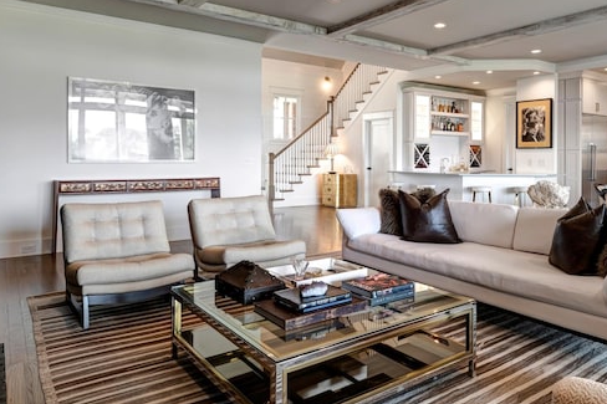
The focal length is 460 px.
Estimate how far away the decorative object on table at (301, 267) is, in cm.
297.3
